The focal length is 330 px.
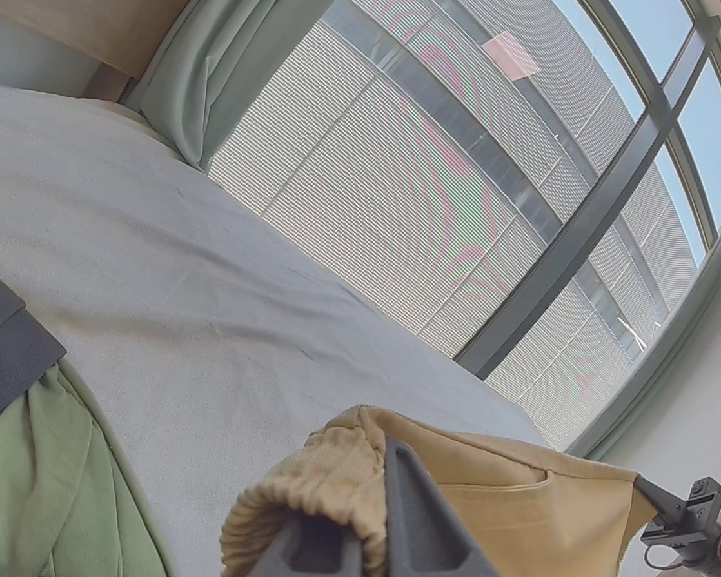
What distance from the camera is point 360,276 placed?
3.988 ft

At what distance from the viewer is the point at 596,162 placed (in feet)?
4.20

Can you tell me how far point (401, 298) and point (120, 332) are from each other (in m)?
1.11

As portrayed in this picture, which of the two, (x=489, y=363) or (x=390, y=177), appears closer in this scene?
(x=390, y=177)

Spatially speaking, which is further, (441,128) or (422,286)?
(422,286)

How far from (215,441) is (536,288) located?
139.2cm

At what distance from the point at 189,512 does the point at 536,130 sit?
1502mm

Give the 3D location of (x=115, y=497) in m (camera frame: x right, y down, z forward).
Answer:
(-0.111, 0.096, 0.116)

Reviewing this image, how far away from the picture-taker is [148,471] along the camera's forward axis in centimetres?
16.6

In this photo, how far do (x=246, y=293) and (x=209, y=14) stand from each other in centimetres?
75.5

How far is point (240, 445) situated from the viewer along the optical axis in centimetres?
23.9

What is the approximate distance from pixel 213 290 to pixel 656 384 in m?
2.18

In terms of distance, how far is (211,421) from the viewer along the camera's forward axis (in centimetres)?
23.6

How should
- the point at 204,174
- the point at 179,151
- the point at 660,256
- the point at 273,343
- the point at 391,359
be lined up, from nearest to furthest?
the point at 273,343 < the point at 391,359 < the point at 179,151 < the point at 204,174 < the point at 660,256

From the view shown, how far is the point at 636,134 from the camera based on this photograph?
122.5 cm

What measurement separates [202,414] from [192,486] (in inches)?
2.50

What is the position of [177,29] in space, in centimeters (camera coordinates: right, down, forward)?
(-49.3, -68.1, 67.0)

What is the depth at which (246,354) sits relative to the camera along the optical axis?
34.3 cm

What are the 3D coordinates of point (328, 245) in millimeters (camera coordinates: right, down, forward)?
(-111, -148, 1145)

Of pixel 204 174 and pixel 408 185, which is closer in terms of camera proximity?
pixel 204 174

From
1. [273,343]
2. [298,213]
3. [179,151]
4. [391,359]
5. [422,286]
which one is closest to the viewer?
[273,343]

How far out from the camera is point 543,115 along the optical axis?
3.772ft

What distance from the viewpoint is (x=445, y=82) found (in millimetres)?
1029
